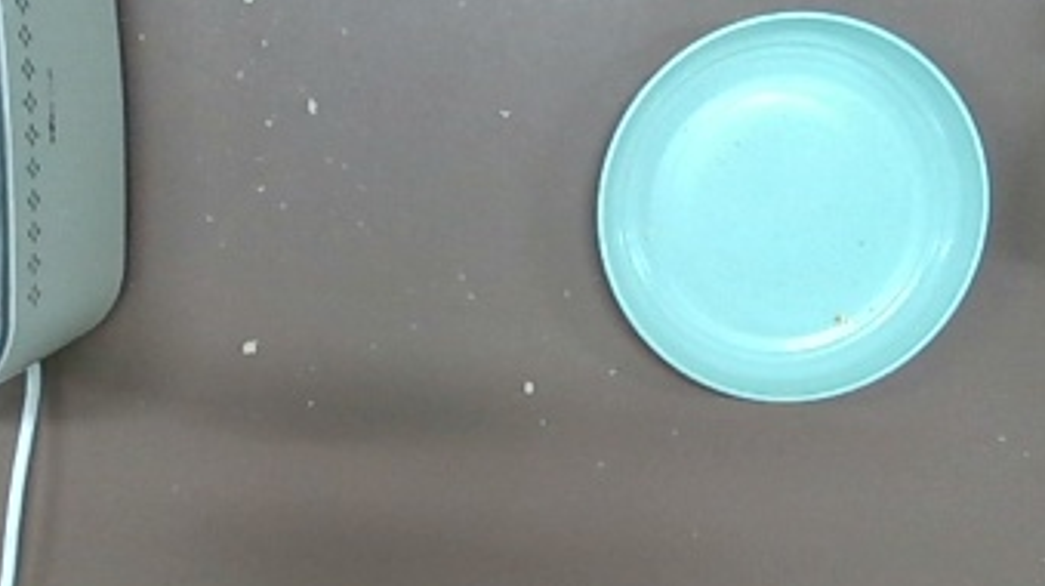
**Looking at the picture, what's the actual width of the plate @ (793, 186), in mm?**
199

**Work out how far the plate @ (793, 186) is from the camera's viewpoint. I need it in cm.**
62.1

